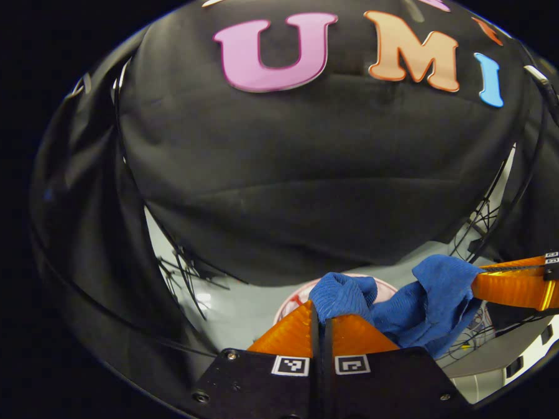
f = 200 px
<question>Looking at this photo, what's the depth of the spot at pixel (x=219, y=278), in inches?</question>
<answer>I'd say 39.7in.</answer>
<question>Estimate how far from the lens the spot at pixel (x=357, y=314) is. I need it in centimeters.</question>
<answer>Depth: 10.9cm.</answer>
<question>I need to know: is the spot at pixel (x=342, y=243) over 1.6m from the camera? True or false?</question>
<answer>False</answer>
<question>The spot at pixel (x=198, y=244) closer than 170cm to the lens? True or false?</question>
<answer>True</answer>
